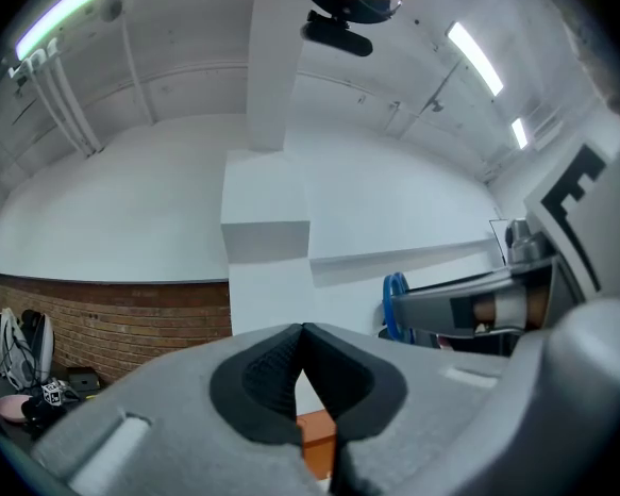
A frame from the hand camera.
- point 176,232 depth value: 0.762 metres
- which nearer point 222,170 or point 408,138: point 222,170
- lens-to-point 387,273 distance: 1.178 metres
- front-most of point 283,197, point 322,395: point 322,395
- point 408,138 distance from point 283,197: 2.390 metres
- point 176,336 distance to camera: 0.691 metres
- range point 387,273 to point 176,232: 1.474 metres
